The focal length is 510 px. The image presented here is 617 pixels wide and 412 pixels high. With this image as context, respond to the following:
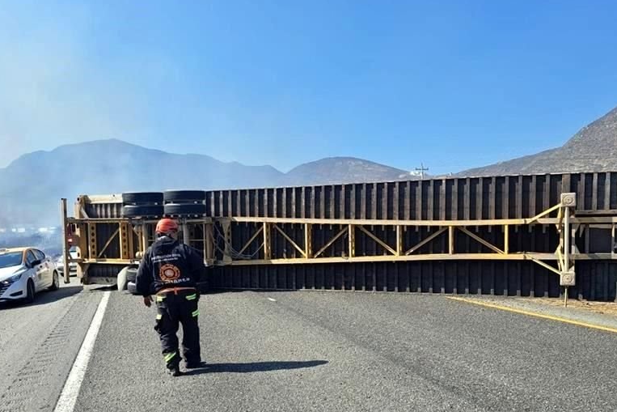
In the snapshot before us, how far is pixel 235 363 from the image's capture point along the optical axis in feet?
20.6

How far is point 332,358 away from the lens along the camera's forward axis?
626cm

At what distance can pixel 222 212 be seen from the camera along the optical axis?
14884mm

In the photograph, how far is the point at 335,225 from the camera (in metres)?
13.4

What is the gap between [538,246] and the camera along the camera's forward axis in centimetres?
1105

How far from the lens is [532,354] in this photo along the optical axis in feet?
20.2

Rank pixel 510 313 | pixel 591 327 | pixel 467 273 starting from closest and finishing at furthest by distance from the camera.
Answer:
1. pixel 591 327
2. pixel 510 313
3. pixel 467 273

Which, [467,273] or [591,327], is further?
[467,273]

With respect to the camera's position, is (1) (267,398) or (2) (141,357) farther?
(2) (141,357)

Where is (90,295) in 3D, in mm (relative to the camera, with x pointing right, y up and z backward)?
(-6054, -2494, -14123)

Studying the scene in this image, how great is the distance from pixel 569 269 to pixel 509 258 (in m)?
1.17

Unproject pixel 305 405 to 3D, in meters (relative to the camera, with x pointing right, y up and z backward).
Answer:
(-0.03, -1.83, -4.67)

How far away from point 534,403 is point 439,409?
87 centimetres

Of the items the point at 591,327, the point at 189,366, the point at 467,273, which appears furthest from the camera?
the point at 467,273

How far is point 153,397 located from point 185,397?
323 mm

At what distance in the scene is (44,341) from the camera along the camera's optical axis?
8.06 m

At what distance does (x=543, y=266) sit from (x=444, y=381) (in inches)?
263

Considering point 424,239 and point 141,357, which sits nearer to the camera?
point 141,357

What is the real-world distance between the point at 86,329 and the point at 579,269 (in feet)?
31.5

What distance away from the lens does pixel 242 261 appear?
14310 mm

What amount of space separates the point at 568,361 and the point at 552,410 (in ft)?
5.73

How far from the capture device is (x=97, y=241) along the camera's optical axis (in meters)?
15.9

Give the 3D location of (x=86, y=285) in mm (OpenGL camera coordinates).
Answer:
(-7314, -2612, -16763)
